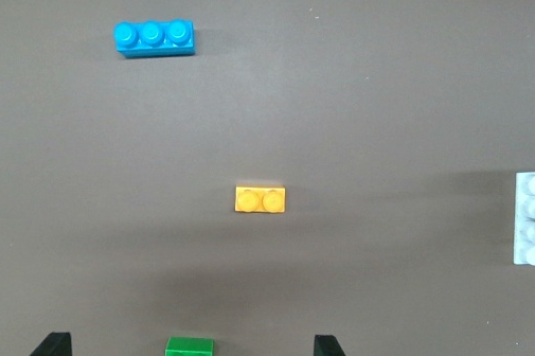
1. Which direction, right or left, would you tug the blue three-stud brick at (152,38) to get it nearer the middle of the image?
right
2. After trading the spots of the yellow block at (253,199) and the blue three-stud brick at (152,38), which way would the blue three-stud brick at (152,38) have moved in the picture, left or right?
right
